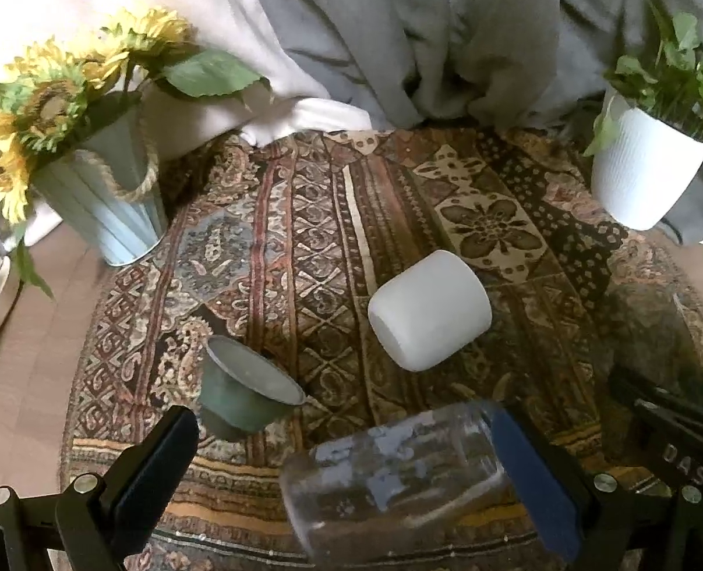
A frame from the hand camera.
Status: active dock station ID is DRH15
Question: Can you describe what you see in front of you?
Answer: I see a white cup, a small green cup and a clear container lying on a patterned rug, with sunflowers in a metal bucket, a leafy plant in a white pot and draped fabric behind them.

Question: Let me know the depth of the white cup at column 431, row 310. Use millimeters.
Answer: It's roughly 218 mm from the lens.

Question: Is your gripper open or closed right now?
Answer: My gripper is open.

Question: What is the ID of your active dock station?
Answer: It's DRH15.

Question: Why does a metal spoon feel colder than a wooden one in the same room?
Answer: Metal conducts heat away from your hand faster than wood does.

Question: how much farther is the surface at column 126, row 196 compared to the surface at column 119, row 398
Use millimeters.
Answer: Around 42 mm, I think.

